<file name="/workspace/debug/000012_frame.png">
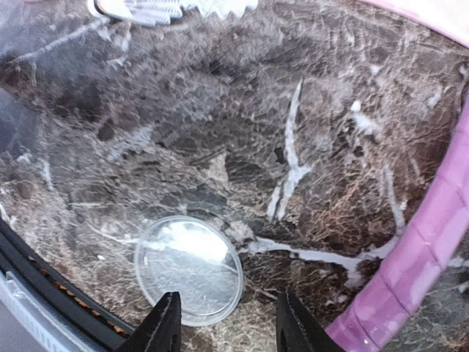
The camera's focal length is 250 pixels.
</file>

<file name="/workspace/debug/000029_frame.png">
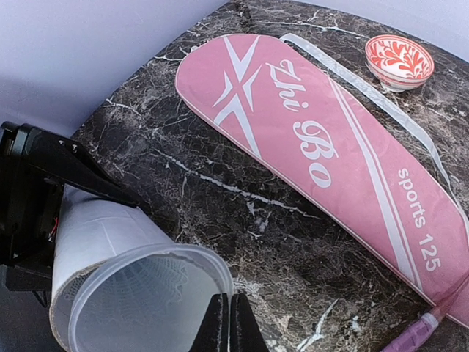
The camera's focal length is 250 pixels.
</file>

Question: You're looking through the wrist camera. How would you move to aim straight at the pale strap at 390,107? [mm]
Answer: Jog 237 millimeters to the right and 46 millimeters up.

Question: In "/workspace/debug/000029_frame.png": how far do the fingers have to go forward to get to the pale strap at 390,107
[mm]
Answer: The pale strap at 390,107 is 260 millimeters ahead.

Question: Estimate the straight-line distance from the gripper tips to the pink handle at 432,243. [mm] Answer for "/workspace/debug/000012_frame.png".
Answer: 90 millimeters.

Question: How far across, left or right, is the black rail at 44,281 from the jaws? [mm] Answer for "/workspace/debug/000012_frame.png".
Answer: It comes to 176 millimeters to the left.

